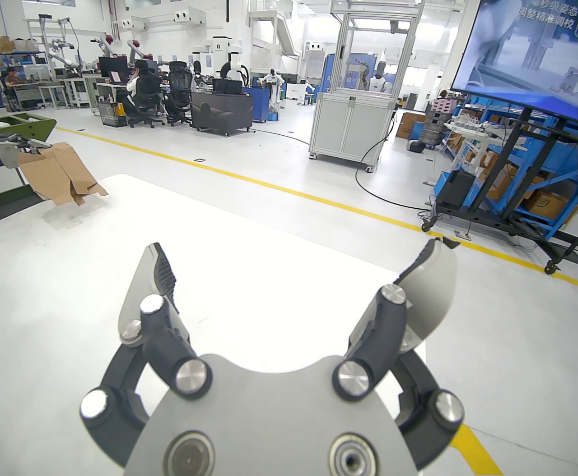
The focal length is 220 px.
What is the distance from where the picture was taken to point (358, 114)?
2755 millimetres

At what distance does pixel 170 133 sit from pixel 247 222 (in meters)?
3.56

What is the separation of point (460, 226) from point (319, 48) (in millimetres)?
5704

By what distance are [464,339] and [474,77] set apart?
1.71m

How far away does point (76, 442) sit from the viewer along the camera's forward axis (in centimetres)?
21.3

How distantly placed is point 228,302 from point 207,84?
413.3 centimetres

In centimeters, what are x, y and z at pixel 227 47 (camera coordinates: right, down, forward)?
(-81.3, -280.5, 320.4)

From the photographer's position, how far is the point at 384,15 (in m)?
2.39

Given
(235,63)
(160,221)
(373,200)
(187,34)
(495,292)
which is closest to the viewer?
(160,221)

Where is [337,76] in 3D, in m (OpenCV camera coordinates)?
(0.814, -2.186, 2.993)

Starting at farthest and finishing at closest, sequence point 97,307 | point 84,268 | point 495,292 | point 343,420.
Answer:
1. point 495,292
2. point 84,268
3. point 97,307
4. point 343,420

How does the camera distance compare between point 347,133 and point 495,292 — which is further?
point 347,133

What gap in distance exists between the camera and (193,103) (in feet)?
10.39

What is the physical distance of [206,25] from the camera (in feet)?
15.42

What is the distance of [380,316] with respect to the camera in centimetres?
7.6

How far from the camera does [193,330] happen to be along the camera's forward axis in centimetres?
34.4

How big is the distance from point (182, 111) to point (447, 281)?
4.24 metres

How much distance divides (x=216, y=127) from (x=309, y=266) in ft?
11.31

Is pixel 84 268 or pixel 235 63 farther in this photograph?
pixel 235 63

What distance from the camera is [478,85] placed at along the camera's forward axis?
4.461 ft

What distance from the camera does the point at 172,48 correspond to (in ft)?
16.28

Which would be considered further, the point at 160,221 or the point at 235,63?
the point at 235,63

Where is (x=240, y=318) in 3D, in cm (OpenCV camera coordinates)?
(-7.0, 15.5, 36.8)
